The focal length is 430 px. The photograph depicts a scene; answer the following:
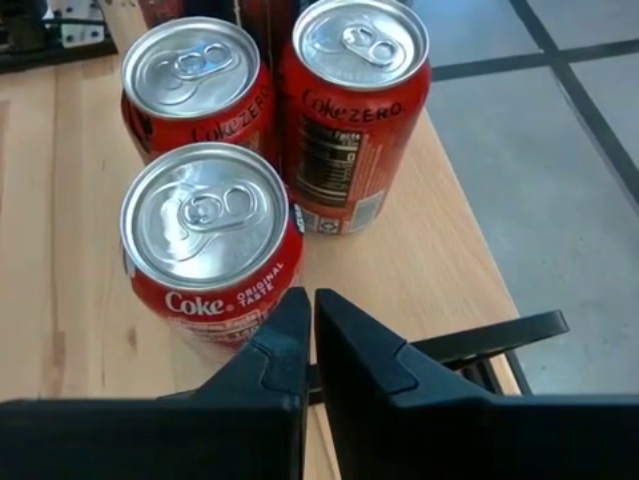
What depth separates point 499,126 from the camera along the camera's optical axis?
1560 mm

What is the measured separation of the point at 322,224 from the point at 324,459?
0.209 metres

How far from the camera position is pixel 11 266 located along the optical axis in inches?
15.57

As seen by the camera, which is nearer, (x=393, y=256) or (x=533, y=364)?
(x=393, y=256)

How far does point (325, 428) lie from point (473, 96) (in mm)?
1527

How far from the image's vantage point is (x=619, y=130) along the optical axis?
1.585 m

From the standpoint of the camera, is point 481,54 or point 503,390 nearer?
point 503,390

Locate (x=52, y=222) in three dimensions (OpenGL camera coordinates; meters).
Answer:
(-0.274, 0.018, -0.418)

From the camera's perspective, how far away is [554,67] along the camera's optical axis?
170.4 centimetres

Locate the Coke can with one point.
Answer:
(209, 240)

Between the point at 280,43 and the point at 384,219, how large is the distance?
0.128 metres

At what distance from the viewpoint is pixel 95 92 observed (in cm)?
49.2

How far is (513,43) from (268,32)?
187.1 cm

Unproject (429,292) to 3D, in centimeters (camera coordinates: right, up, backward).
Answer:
(6.3, -3.0, -25.8)

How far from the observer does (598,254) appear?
1368mm

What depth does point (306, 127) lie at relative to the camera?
18.2cm

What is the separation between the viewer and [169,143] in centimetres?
15.9

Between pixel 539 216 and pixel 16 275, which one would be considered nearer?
pixel 16 275
